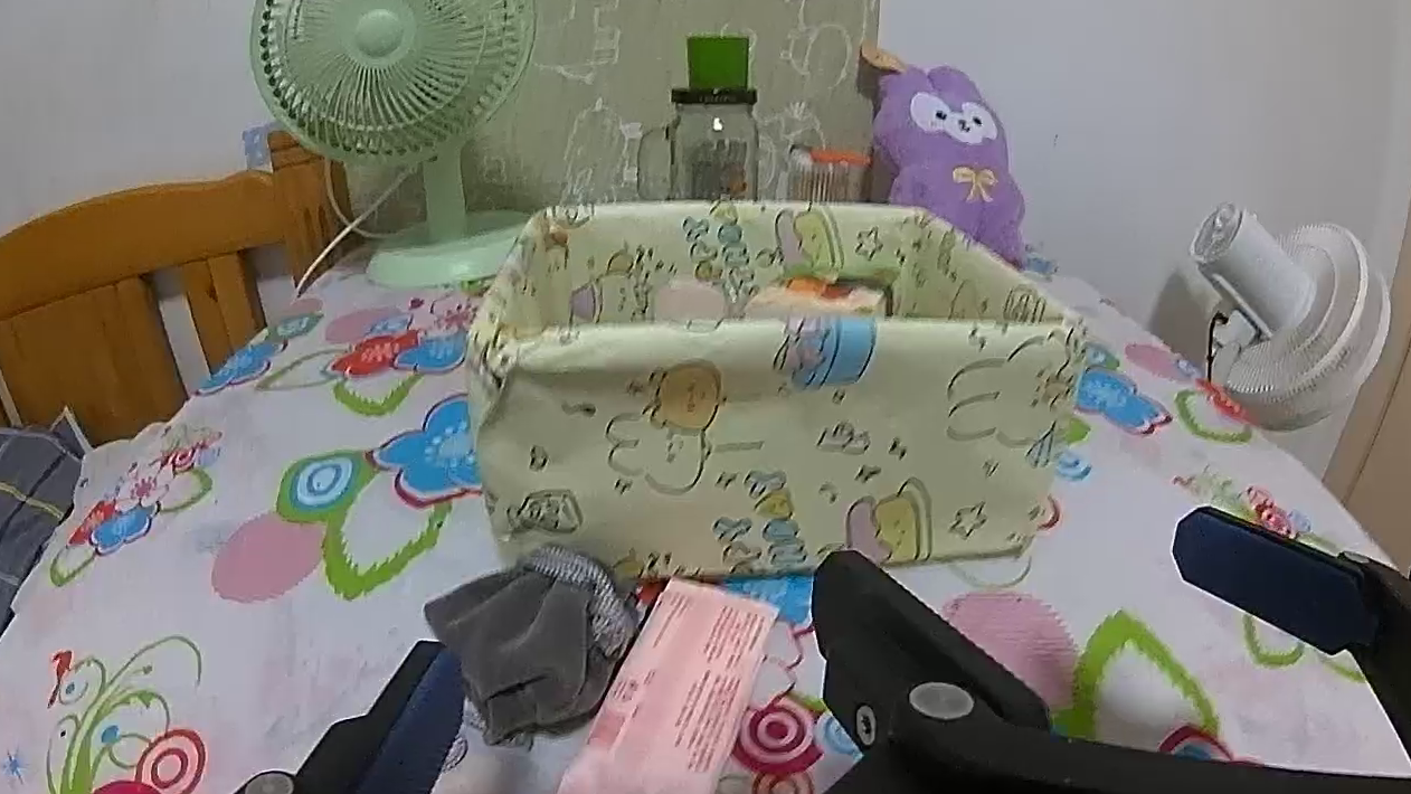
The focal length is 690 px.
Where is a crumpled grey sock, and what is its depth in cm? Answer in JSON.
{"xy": [529, 639], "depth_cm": 17.6}
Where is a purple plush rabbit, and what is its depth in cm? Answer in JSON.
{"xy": [955, 158], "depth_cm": 54.0}
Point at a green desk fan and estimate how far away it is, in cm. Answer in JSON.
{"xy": [395, 57], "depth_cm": 37.8}
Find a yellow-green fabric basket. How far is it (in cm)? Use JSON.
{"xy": [765, 436], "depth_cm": 20.3}
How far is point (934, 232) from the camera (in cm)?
29.7
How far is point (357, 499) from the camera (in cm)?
28.3
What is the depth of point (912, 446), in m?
0.207
